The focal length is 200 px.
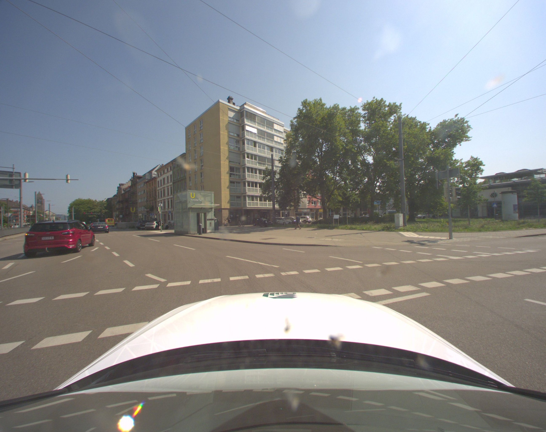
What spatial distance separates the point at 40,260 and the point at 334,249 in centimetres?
1189

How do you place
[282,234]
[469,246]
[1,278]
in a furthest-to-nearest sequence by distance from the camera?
1. [282,234]
2. [469,246]
3. [1,278]

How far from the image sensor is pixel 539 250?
8.04 metres

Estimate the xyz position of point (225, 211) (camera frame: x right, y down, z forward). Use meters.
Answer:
(-9.36, -0.58, 37.31)

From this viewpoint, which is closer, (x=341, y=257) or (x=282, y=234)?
(x=341, y=257)

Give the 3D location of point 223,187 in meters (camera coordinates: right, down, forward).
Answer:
(-9.65, -4.85, 37.03)

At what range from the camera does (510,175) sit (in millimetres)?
48936

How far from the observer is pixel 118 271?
587cm

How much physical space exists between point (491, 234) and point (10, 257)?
1058 inches

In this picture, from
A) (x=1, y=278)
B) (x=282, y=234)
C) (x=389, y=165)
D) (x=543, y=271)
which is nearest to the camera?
(x=543, y=271)

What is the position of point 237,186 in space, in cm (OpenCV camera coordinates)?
(-762, -540, 3960)

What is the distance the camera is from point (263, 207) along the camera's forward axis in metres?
42.0

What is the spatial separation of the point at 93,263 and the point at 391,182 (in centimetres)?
3069

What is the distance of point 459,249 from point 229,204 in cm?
3364

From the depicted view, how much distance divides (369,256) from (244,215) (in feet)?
112

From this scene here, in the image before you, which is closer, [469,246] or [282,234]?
[469,246]

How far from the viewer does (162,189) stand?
195 feet

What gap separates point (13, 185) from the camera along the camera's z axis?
18284mm

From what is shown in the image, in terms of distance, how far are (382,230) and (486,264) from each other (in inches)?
479

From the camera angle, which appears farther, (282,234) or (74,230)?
(282,234)

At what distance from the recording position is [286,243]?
1161 cm

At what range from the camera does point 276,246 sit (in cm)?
1071

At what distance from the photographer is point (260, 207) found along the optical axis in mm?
41339
